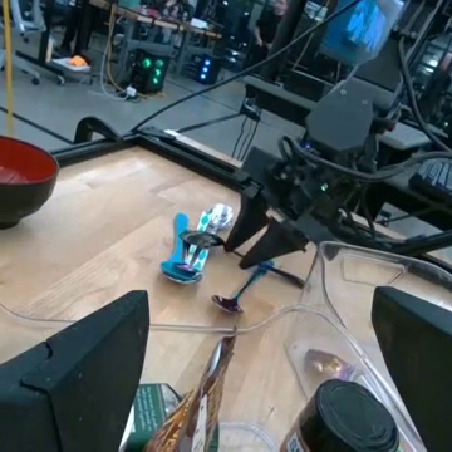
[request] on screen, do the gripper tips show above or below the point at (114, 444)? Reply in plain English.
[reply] In the image, the gripper tips are above the point at (114, 444).
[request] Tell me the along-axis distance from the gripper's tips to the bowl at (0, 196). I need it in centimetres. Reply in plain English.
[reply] The approach-axis offset between the TCP and the bowl at (0, 196) is 25.1 centimetres.
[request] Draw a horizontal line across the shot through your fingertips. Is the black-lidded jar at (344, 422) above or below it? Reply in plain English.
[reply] In the shot, the black-lidded jar at (344, 422) is below the fingertips.
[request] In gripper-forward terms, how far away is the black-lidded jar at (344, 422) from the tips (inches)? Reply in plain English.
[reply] The remaining forward travel before the fingers are even with the black-lidded jar at (344, 422) is 2.2 inches.
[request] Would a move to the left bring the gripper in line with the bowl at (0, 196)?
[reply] Yes
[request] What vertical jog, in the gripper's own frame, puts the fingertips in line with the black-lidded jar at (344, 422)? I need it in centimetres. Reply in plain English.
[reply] For the arm to point straight at the black-lidded jar at (344, 422), its up/down shift in the gripper's own frame is 9.8 centimetres down.
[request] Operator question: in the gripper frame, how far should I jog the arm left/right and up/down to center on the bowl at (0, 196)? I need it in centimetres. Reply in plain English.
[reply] Aligning the claw with the bowl at (0, 196) in gripper coordinates takes 20.7 centimetres left and 3.9 centimetres down.
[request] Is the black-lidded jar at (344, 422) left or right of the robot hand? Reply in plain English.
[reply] Horizontally, the black-lidded jar at (344, 422) is offset from the gripper to the right.
